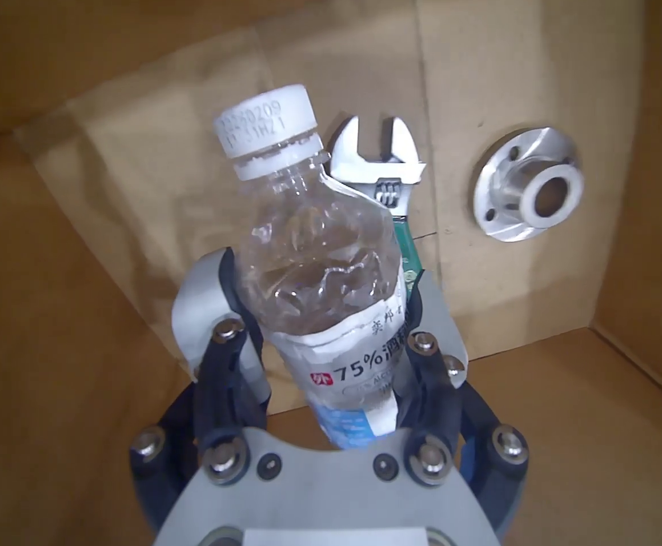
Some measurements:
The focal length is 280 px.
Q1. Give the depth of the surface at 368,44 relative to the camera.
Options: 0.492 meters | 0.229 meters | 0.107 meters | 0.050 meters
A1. 0.107 meters

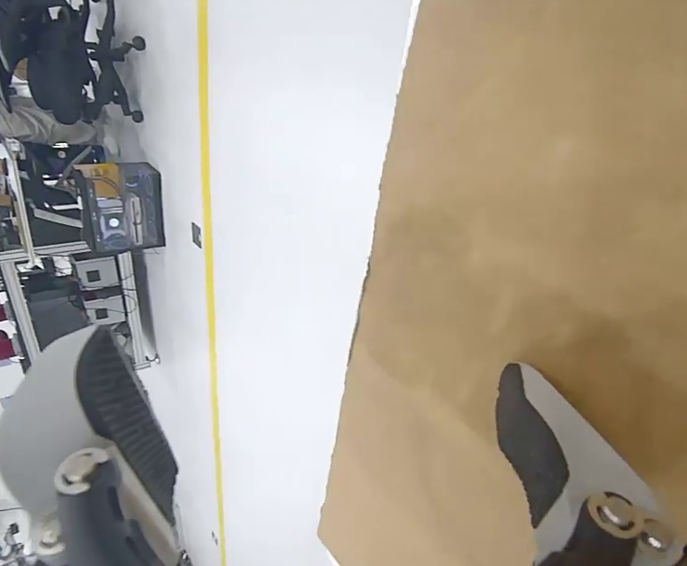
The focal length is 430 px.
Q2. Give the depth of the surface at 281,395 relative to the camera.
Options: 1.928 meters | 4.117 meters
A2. 1.928 meters

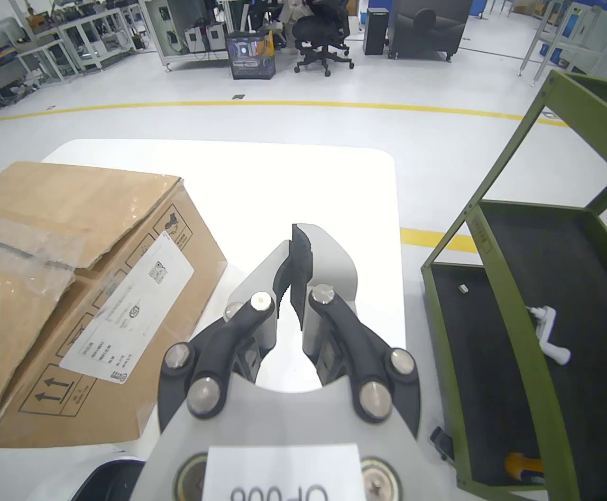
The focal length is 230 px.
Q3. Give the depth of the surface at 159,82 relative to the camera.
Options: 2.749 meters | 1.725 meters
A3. 2.749 meters

